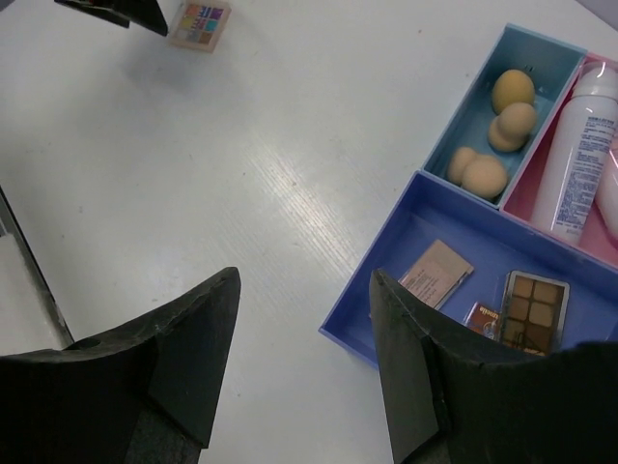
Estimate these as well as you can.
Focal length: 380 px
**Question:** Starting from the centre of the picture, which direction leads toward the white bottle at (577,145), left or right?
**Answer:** right

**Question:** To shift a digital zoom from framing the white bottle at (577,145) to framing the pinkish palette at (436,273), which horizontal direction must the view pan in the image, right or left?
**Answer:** left

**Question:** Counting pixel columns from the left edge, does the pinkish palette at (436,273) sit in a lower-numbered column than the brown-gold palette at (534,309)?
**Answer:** yes

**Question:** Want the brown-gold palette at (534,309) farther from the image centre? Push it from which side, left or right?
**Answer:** left

